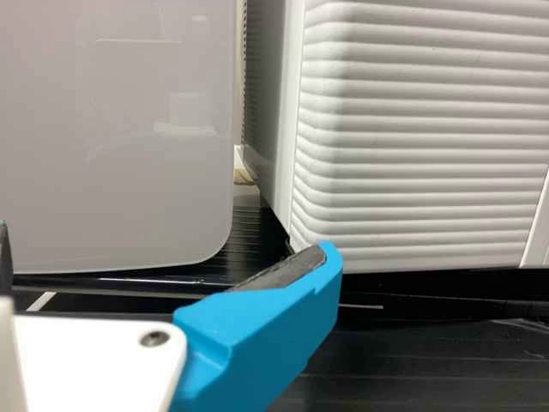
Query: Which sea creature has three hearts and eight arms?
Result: An octopus
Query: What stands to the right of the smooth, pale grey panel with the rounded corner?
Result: A white object with horizontal ridges
Query: Roughly how far is the spot at (369, 172) from the spot at (117, 67) in the actual scene? Answer in centimetres. Roughly is fine.
Result: approx 13 cm
Query: Work out whether the spot at (117, 67) or the spot at (411, 32) is the more distant one.
Result: The spot at (117, 67) is the more distant one.
Query: Estimate depth: the spot at (505, 142). Answer in centimetres. Roughly is fine.
Result: The camera is 17 cm from the spot at (505, 142).
Query: How much distance separates the camera from the spot at pixel (429, 129)? Answer in centimetres. Roughly is fine.
Result: Maybe 17 cm.
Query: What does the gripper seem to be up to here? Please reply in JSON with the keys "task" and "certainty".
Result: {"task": "possibly approaching or reaching toward the white and grey items on a dark surface", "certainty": "low"}
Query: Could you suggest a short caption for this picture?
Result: Blue-tipped gripper near a ribbed white object
